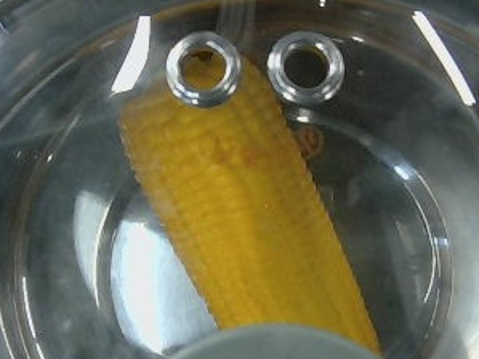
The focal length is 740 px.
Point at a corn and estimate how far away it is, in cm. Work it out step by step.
Position in the image: (223, 177)
Edges: (179, 258), (317, 197)
Span in pixels = sqrt((317 - 179)**2 + (258 - 197)**2) = 151 px
Actual span ~ 4.7 cm
Distance from the camera = focal length * actual span / span in pixels = 740 * 4.7 / 151 = 23.0 cm
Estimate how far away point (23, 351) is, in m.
0.264
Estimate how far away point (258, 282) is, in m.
0.226
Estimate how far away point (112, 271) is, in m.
0.286
